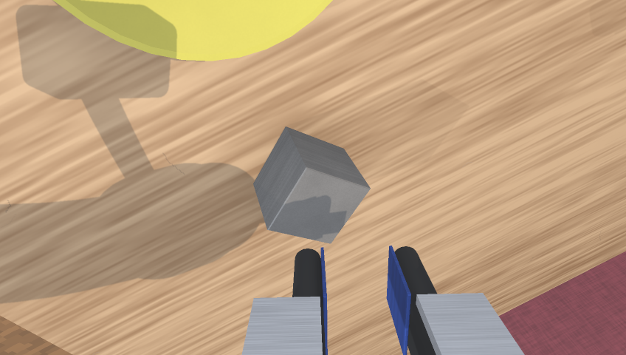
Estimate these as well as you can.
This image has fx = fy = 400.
Query: Let me check the distance from point (46, 310) to the cube @ (308, 187). Round it.
Result: 20 cm
Query: Could you estimate how far point (361, 108) is from the camera? Round it.
Result: 25 cm
Query: Estimate depth: the cube @ (308, 187). Round it.
Result: 21 cm
Query: Check whether point (151, 117) lies at a greater depth than point (235, 179). Return a boolean.
Result: False
Query: Okay, point (169, 52) versus point (477, 167): which one's closer to the camera?
Result: Point (169, 52)
Query: How far from the camera would you say point (229, 154) is? Round it.
Result: 24 cm
Query: Estimate the distance between the camera and point (46, 310). Round it.
Result: 26 cm
